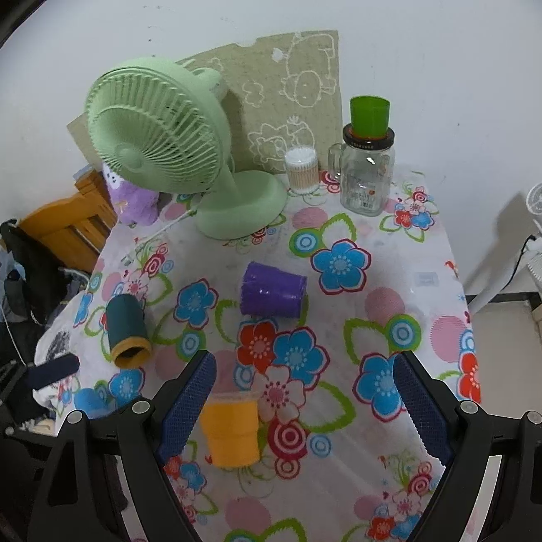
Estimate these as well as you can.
Would pushing the green desk fan away from the purple cup send it rightward in this image?
=> no
If this photo were rotated 90 degrees clockwise, would the green desk fan be below or above the purple cup?
=> above
If a printer prints this photo starting from its top edge, which of the purple cup or the green desk fan gets printed first?
=> the green desk fan
If the arm reached for the image centre instead of the purple plush toy, which way would it be off from the purple plush toy, left or right?
=> right
